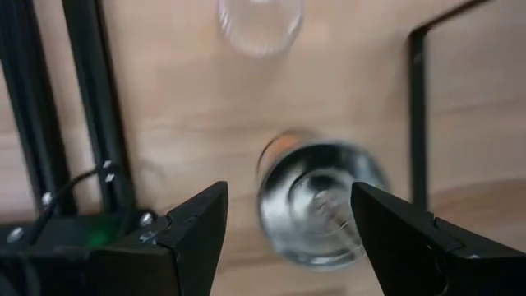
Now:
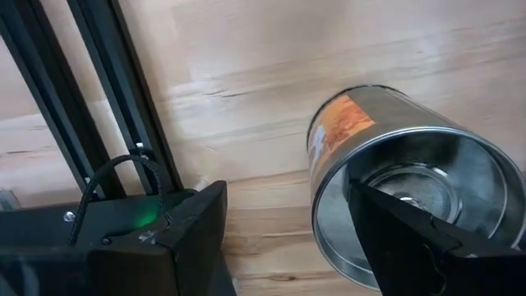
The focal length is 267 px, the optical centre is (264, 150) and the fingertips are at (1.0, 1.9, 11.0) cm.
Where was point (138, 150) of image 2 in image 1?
[106, 169]
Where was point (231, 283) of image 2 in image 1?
out of view
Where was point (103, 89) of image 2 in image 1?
[84, 114]
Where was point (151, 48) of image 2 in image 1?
[132, 90]
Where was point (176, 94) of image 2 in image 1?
[146, 127]
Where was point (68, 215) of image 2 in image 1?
[14, 234]
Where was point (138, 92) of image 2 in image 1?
[115, 121]
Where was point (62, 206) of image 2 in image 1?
[10, 225]
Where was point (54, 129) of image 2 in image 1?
[26, 147]
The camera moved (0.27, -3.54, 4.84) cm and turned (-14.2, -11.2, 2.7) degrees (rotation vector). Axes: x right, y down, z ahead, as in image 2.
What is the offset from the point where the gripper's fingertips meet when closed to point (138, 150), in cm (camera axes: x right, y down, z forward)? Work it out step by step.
Match in image 1: (106, 169)
Lens distortion: small
Corrected for the turn = (106, 169) rotated by (14.2, 11.2, -2.7) degrees = (168, 109)
Parallax in y = 109 − 150 = -41 px
Pixels from centre = 109 − 150 = -41 px
Depth = (focal length × move down − pixels from centre × move ahead) / parallax = (267 × (-3.54) − (-41) × 4.84) / (-41) = (-945.18 − (-198.44)) / (-41) = -746.74 / (-41) = 18.2 cm
Right of the camera = (x − centre x) × depth / focal length = (138 − 264) × 18.2 / 267 = -8.6 cm
Down from the camera = (y − centre y) × depth / focal length = (150 − 150) × 18.2 / 267 = 0.0 cm
Offset = (right, down, depth) − fingertips = (-8.6, 0.0, 18.2) − (1.0, 1.9, 11.0) = (-9.6, -1.9, 7.2) cm
Between the fingers? no
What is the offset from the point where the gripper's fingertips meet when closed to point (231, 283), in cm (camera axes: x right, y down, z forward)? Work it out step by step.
Match in image 1: out of view, so can't triangulate
Estimated depth ≈ 23.4 cm
Right of the camera = (x − centre x) × depth / focal length = (231 − 264) × 23.4 / 267 = -2.9 cm
Down from the camera = (y − centre y) × depth / focal length = (283 − 150) × 23.4 / 267 = 11.7 cm
Offset = (right, down, depth) − fingertips = (-2.9, 11.7, 23.4) − (1.0, 1.9, 11.0) = (-3.9, 9.8, 12.4) cm
Between the fingers? no
